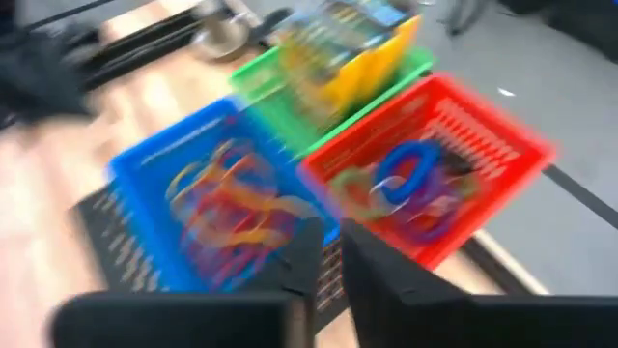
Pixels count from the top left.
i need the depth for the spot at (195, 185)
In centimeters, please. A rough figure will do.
28
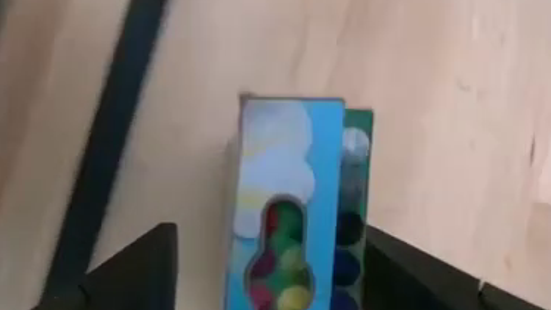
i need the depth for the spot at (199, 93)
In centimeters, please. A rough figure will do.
19
